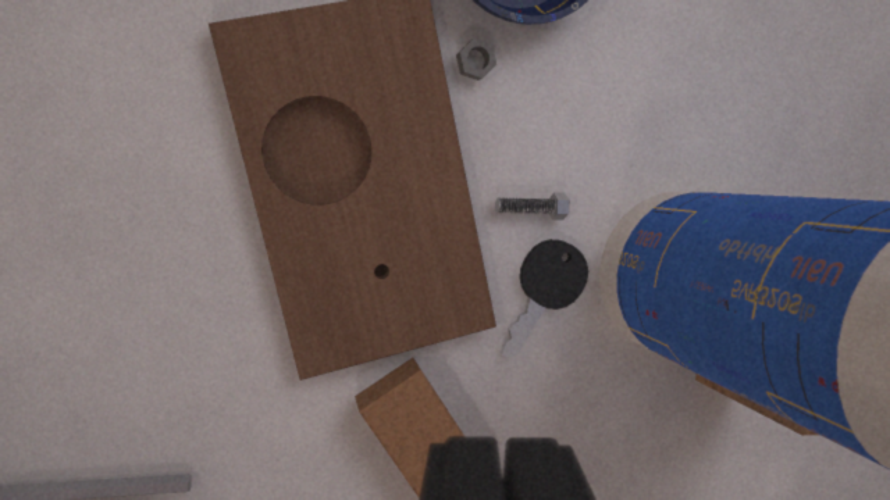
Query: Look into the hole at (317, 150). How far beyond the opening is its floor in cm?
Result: 0.8
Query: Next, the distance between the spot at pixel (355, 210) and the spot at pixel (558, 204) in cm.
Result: 7.8
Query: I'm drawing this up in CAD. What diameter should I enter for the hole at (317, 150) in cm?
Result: 3.8
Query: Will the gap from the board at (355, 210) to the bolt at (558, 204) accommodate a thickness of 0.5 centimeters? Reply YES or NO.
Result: YES
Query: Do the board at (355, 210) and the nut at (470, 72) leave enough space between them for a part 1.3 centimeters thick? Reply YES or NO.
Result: NO
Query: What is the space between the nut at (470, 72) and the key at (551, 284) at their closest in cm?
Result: 6.8
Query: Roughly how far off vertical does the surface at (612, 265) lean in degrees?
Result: 0
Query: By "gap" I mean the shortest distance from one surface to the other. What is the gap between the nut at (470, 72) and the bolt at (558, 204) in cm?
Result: 4.5
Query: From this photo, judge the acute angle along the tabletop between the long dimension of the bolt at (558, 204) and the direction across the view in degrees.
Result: 1
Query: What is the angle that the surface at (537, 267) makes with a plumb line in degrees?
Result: 90
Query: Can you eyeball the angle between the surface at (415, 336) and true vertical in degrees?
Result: 90
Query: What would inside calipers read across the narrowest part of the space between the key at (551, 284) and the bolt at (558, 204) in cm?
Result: 0.8
